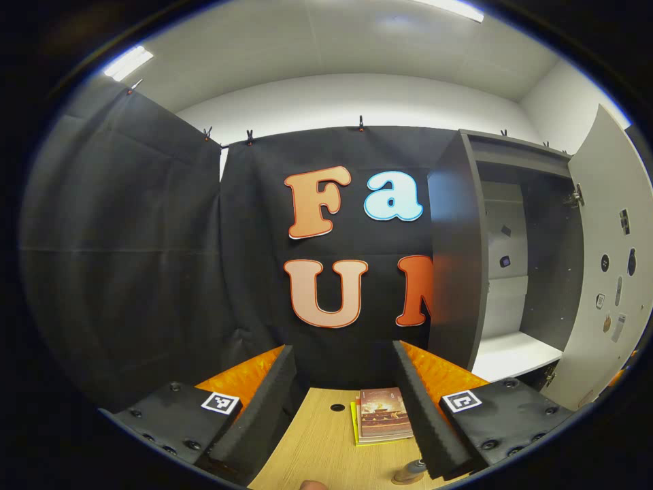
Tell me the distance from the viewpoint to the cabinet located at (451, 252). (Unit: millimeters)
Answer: 478 mm or so.
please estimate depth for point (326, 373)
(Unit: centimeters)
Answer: 86.4 cm.
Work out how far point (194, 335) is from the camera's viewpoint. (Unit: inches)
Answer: It's about 25.8 in away.
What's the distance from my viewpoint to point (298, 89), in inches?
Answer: It's 51.3 in away.
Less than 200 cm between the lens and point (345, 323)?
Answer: Yes
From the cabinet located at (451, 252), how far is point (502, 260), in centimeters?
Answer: It comes to 29.2 cm.
